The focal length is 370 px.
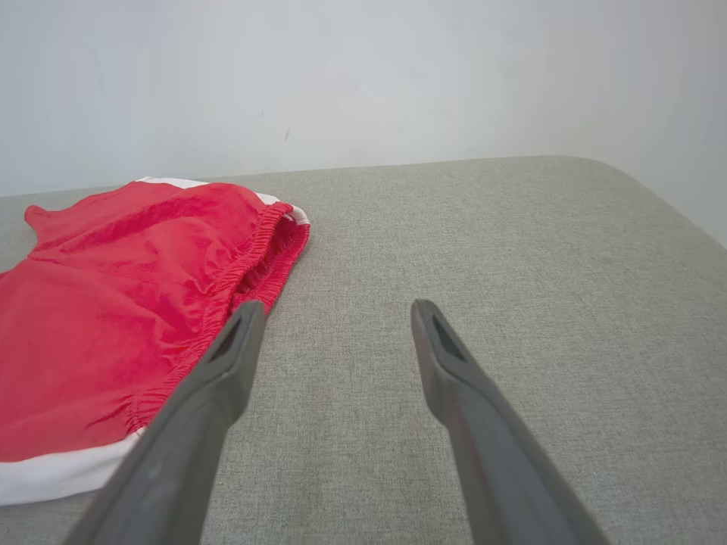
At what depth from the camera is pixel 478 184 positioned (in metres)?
0.380

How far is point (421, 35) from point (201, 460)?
55.9cm

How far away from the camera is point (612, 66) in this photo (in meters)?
0.509

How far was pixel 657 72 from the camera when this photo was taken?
0.511 metres

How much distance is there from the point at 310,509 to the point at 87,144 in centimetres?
66.6

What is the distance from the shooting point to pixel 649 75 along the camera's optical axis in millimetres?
514

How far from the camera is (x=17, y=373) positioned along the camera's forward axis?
0.207 meters

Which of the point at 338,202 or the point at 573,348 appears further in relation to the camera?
the point at 338,202

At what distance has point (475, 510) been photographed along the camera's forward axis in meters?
0.065

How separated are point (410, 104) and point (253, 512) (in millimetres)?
531

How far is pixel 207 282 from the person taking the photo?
237 millimetres

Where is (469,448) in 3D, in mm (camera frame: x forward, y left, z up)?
(70, -20, -33)

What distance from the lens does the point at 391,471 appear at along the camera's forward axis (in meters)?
0.173

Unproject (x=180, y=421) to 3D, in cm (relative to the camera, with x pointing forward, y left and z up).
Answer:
(6.6, 3.3, -2.7)

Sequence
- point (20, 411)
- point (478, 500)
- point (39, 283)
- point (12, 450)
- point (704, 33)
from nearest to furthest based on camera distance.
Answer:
point (478, 500)
point (12, 450)
point (20, 411)
point (39, 283)
point (704, 33)

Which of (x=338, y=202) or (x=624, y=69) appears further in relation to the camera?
(x=624, y=69)

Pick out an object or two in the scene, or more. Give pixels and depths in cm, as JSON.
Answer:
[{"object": "shorts", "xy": [92, 317], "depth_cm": 23.3}]

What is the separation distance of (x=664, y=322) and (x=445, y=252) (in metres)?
0.142
